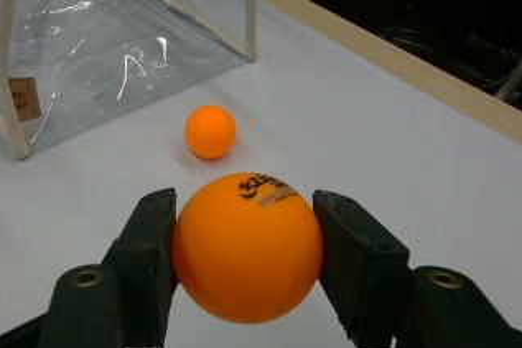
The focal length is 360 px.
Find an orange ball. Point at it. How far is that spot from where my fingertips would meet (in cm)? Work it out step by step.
Where the fingertips would meet: at (243, 218), depth ≈ 11.2 cm
Orange ball: at (247, 246), depth ≈ 7.1 cm
Ahead = object depth − fingertip depth = 7.1 − 11.2 = -4.1 cm
Right of the fingertips ≈ -0.2 cm
Down from the fingertips ≈ 0.3 cm
Distance = √(ahead² + right² + down²) = √((-4.1)² + (-0.2)² + 0.3²) = 4.1 cm
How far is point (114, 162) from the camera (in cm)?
27.8
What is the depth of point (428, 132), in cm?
31.9
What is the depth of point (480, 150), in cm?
30.9
